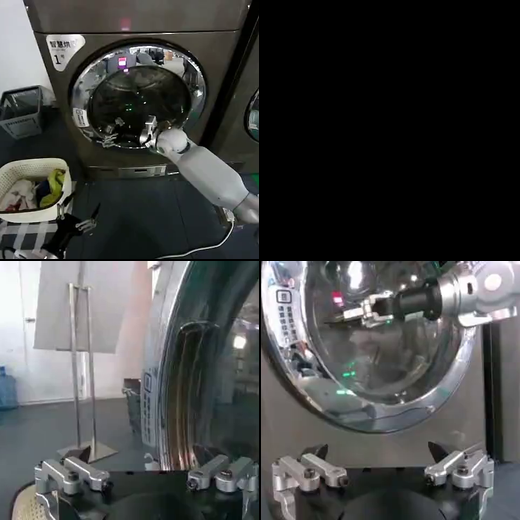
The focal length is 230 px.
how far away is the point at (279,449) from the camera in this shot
49.3 cm.
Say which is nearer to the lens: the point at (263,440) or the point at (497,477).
The point at (263,440).
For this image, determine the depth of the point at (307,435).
52.5 cm.
